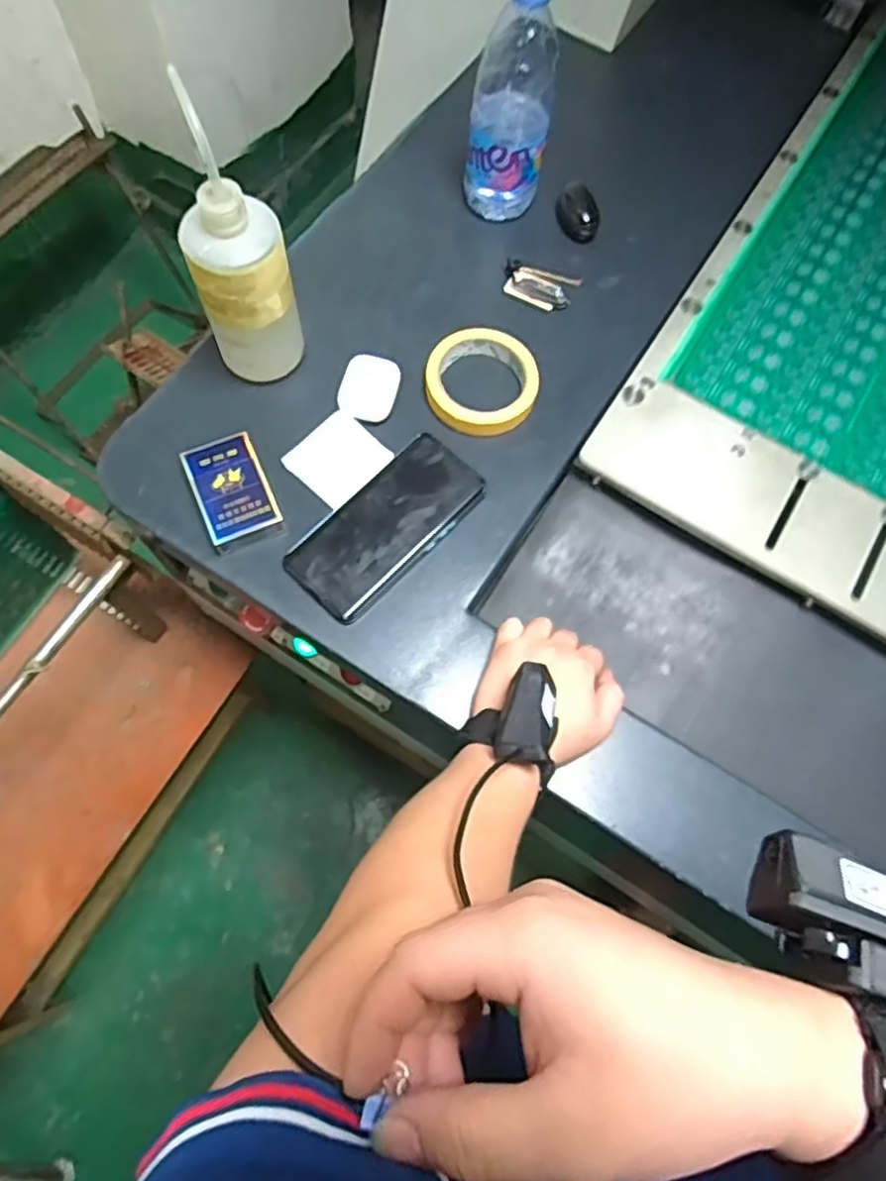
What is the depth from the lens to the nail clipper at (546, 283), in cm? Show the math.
Opposite edges: (505, 267), (579, 287)
Real span across the line of sight ≈ 7.4 cm
Span in pixels = √((579 − 505)² + (287 − 267)²) = 77 px
Focal length ≈ 700 px
Depth = focal length × real span ÷ span in pixels = 700 × 7.4 ÷ 77 = 67.3 cm
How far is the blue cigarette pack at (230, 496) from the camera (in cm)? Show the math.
Opposite edges: (210, 442), (248, 537)
Real span across the line of sight ≈ 8.3 cm
Span in pixels = √((248 − 210)² + (537 − 442)²) = 102 px
Depth = focal length × real span ÷ span in pixels = 700 × 8.3 ÷ 102 = 57.0 cm
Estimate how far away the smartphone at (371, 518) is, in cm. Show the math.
Opposite edges: (311, 596), (460, 458)
Real span across the line of sight ≈ 16.7 cm
Span in pixels = √((460 − 311)² + (596 − 458)²) = 203 px
Depth = focal length × real span ÷ span in pixels = 700 × 16.7 ÷ 203 = 57.6 cm
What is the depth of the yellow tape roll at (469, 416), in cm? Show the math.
Opposite edges: (424, 382), (540, 382)
Real span across the line of sight ≈ 10.3 cm
Span in pixels = 540 − 424 = 116 px
Depth = focal length × real span ÷ span in pixels = 700 × 10.3 ÷ 116 = 62.2 cm
